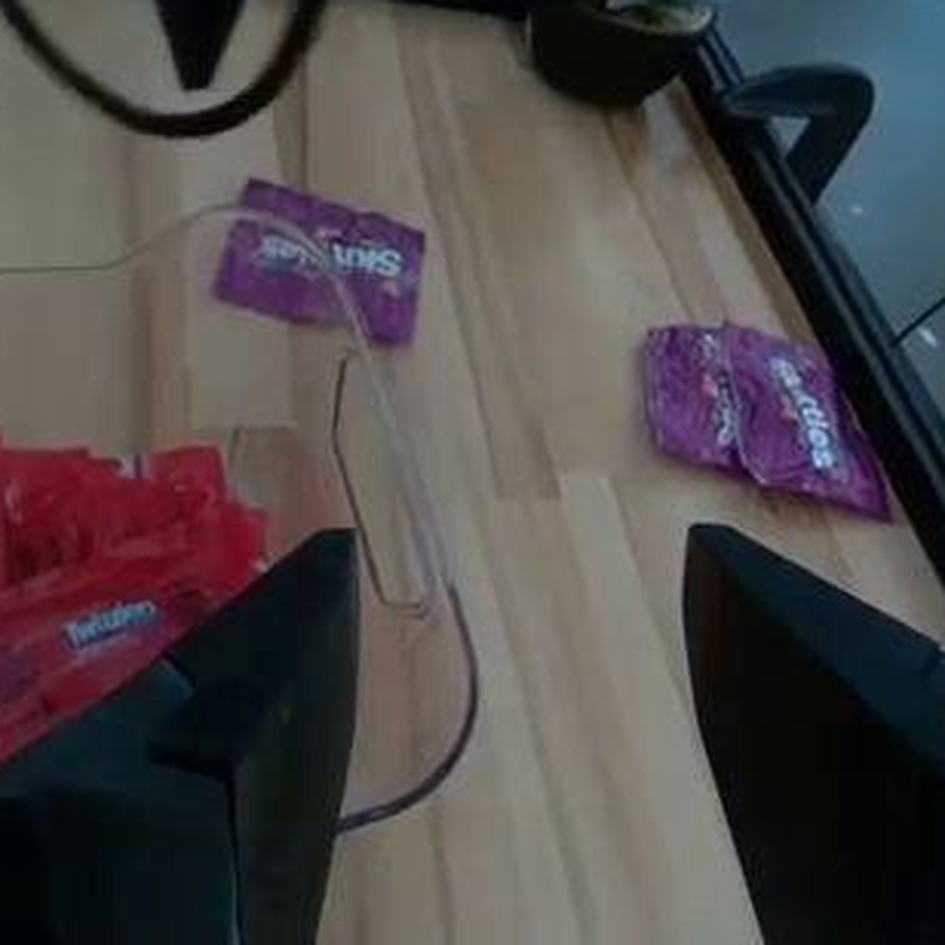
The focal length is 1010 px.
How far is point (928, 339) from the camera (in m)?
1.975
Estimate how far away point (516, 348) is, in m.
0.422
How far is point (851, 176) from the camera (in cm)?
230.0
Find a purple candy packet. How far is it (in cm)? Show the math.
Position in the image: (685, 378)
Edge pixels: (645, 400), (734, 395)
Size in pixels = sqrt((734 - 645)^2 + (400 - 395)^2) = 89 px
Actual size ≈ 3.9 cm
Depth = focal length * actual size / size in pixels = 1010 * 3.9 / 89 = 44.3 cm
